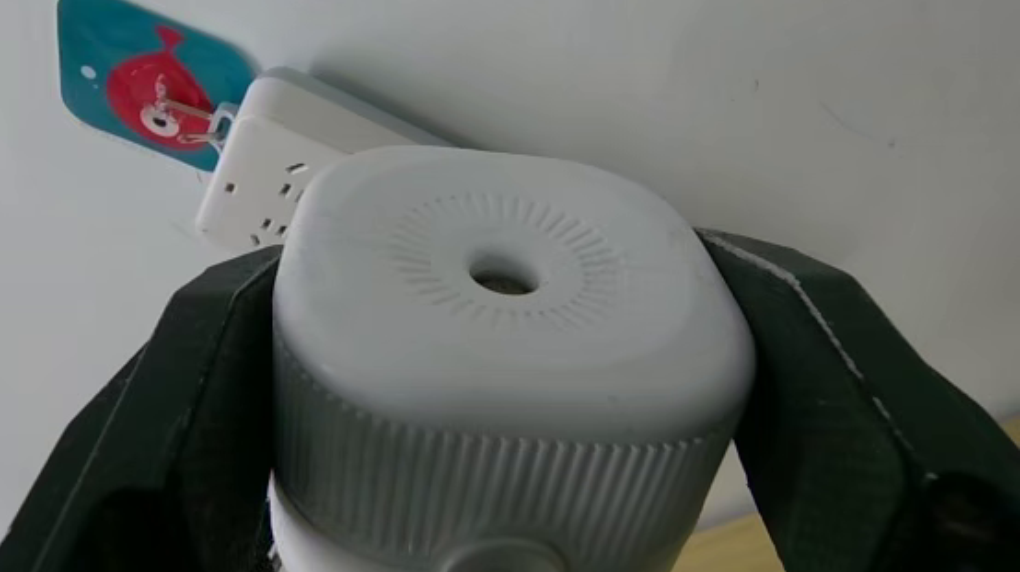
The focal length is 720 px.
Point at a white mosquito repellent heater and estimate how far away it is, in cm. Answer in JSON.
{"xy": [514, 354], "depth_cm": 7.1}
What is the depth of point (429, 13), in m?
0.194
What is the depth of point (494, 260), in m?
0.091
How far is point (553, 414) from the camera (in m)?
0.066
